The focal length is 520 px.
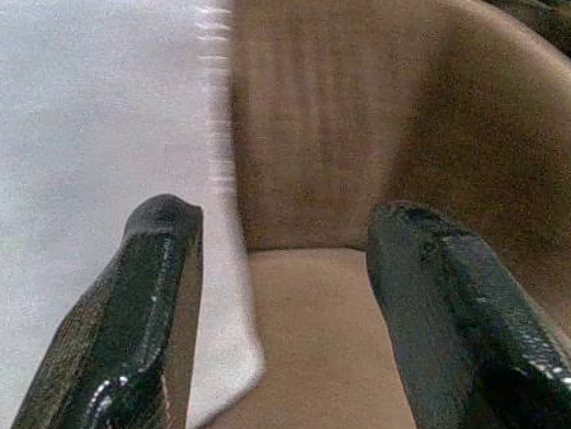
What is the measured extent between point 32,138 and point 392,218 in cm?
32.8

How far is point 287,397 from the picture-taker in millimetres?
498

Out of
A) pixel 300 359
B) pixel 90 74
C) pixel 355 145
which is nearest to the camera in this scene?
pixel 90 74

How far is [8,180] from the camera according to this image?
0.347 metres

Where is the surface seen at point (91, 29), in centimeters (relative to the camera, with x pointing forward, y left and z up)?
(36.2, 14.4, 13.7)

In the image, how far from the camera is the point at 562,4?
1.068 m

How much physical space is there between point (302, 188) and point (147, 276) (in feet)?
1.940

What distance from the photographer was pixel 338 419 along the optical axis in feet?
1.606

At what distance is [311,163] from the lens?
644 mm

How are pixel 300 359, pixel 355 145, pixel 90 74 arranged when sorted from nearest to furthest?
1. pixel 90 74
2. pixel 300 359
3. pixel 355 145

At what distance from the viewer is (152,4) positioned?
392mm

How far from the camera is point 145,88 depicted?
1.273 ft

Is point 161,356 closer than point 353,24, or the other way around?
point 161,356

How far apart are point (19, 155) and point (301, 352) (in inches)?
13.29

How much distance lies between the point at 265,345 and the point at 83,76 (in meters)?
0.325

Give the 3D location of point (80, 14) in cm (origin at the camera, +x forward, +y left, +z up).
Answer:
(35.8, 15.2, 14.8)

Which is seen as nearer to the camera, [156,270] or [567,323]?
[156,270]

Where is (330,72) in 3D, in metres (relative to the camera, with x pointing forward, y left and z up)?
(0.614, -0.053, 0.171)

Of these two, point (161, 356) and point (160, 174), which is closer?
point (161, 356)

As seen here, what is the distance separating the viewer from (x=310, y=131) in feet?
2.053

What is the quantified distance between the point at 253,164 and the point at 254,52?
0.131 meters

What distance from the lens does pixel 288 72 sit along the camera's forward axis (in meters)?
0.599

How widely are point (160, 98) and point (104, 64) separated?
5.1 cm
